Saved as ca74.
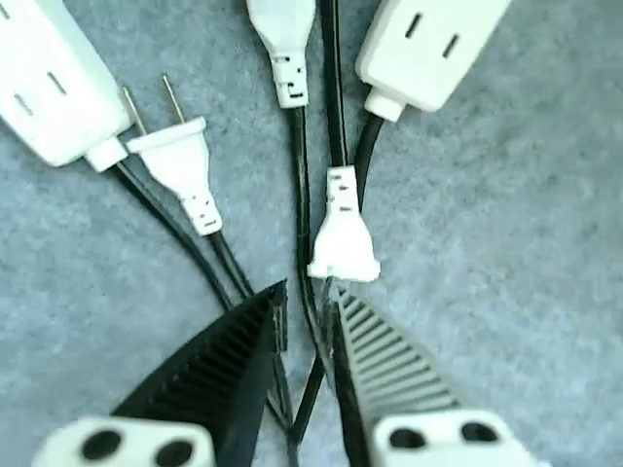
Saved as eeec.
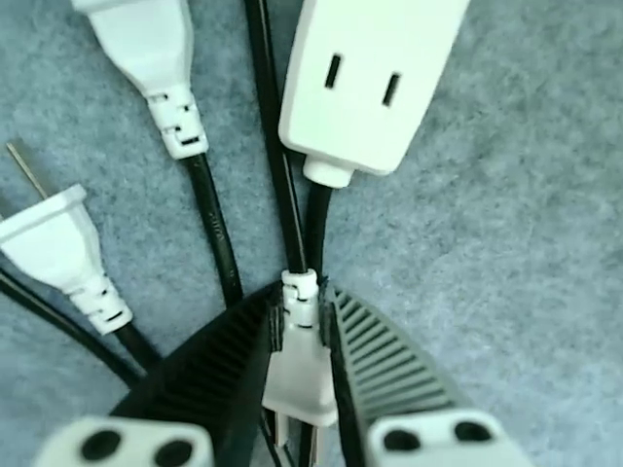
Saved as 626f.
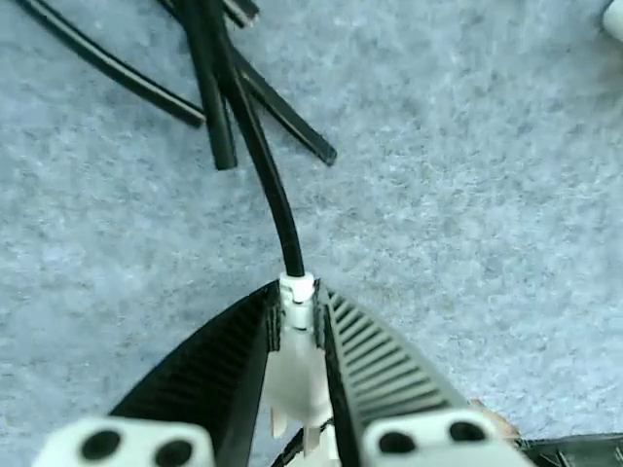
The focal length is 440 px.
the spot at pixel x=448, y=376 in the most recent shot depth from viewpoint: 19.1 cm
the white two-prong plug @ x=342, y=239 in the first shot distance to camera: 14.8 cm
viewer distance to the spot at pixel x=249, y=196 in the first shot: 15.6 cm
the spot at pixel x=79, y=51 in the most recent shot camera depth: 9.5 cm
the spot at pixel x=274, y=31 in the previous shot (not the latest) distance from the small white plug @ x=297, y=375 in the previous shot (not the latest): 8.9 cm
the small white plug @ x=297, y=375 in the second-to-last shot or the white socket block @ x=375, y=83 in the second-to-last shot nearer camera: The white socket block
